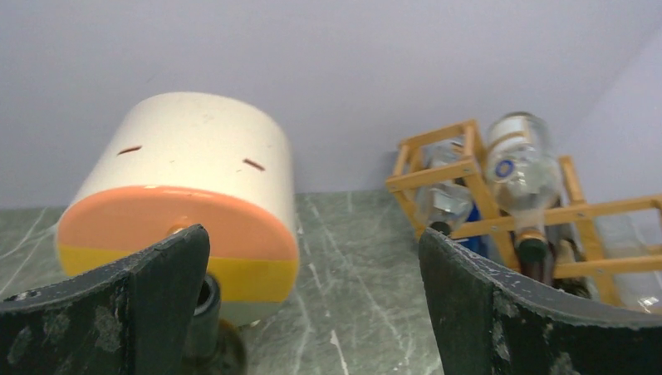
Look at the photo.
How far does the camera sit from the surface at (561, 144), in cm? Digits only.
85.0
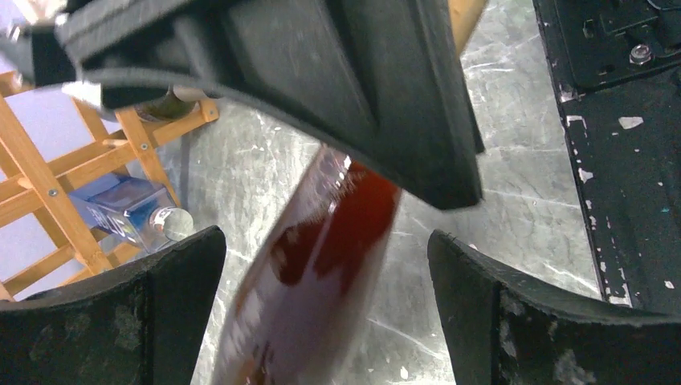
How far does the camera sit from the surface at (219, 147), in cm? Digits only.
47.4
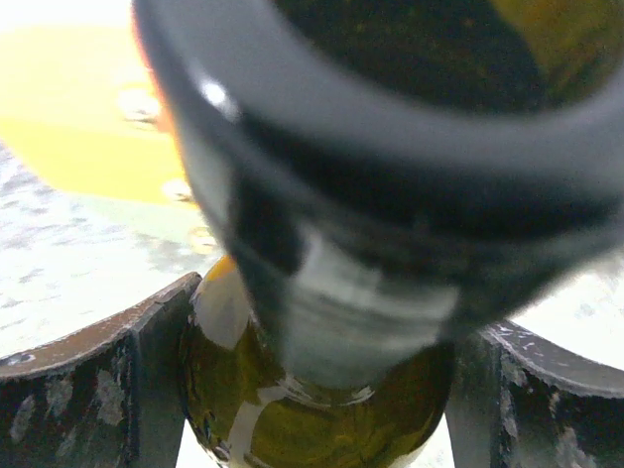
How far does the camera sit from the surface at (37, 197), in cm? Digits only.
43.7
